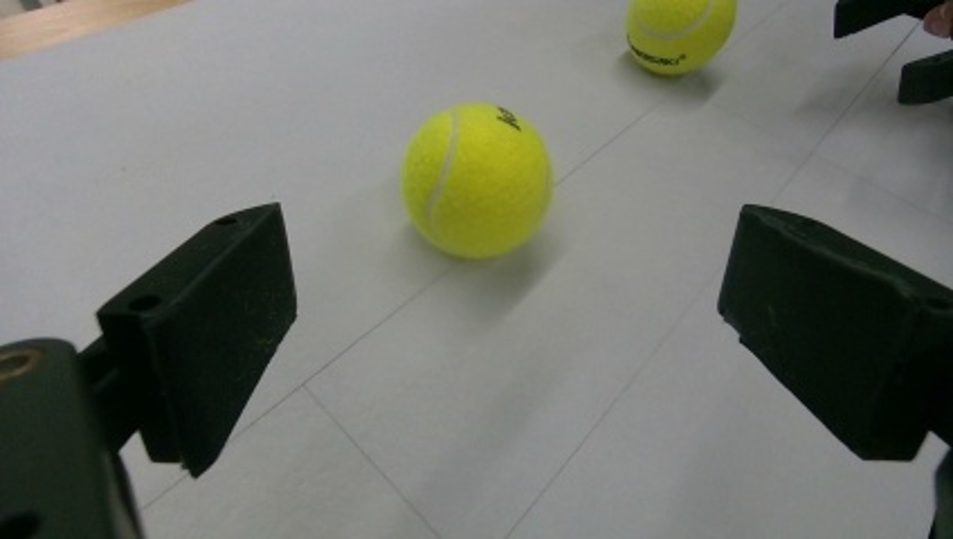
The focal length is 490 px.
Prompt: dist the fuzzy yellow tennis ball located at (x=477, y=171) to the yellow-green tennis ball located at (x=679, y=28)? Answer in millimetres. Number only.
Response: 201

